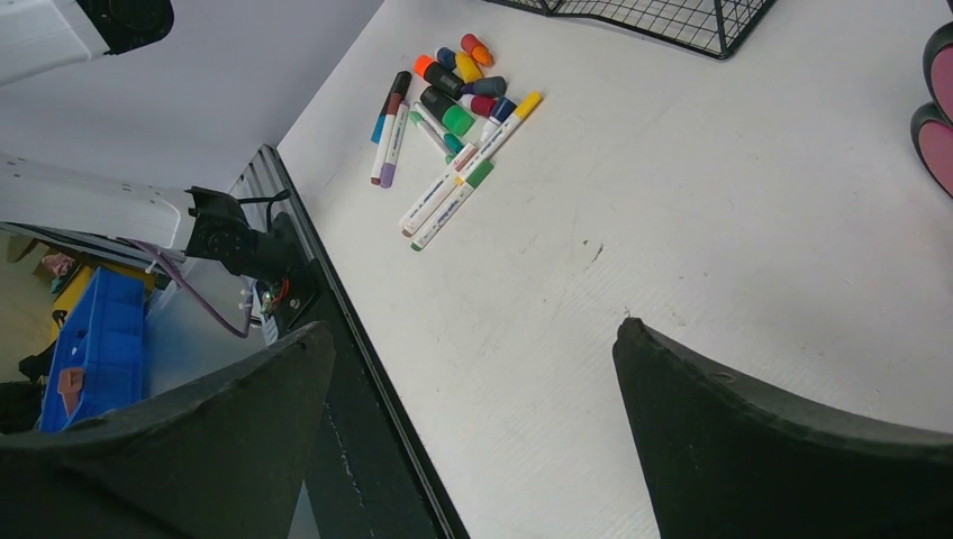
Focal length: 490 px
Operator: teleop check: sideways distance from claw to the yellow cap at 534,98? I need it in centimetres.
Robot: I'd say 5.8 cm right.
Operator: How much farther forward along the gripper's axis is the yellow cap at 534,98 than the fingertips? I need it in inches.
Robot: About 14.3 in, forward only.
